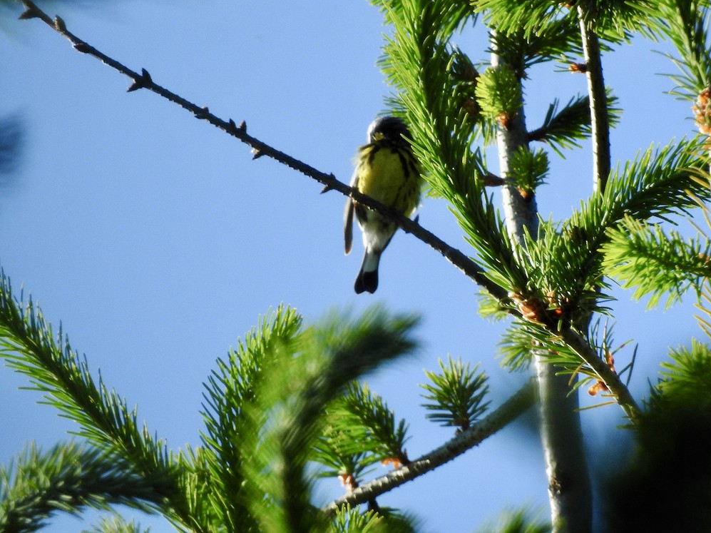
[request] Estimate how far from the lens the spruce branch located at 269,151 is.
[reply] 900 mm.
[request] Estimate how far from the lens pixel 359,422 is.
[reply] 1090 mm.
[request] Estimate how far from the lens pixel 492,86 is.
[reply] 1160 mm.
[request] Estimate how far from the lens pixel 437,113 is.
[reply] 748 mm.
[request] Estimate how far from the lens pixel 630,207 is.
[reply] 791 mm.
